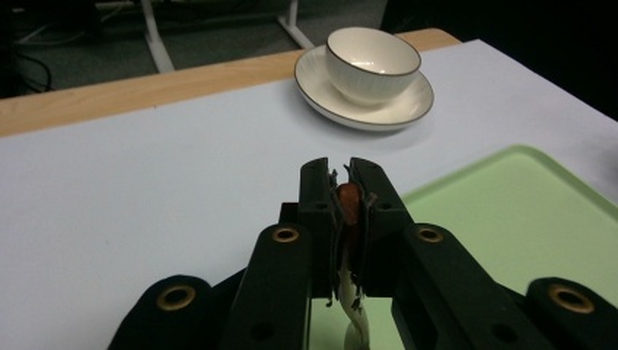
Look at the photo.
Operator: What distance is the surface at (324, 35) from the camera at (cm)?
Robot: 184.3 centimeters
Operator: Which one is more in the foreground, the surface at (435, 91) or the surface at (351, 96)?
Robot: the surface at (351, 96)
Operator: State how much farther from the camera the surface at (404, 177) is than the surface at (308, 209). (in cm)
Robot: 26.4 centimeters
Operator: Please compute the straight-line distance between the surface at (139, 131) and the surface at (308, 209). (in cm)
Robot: 31.9 centimeters
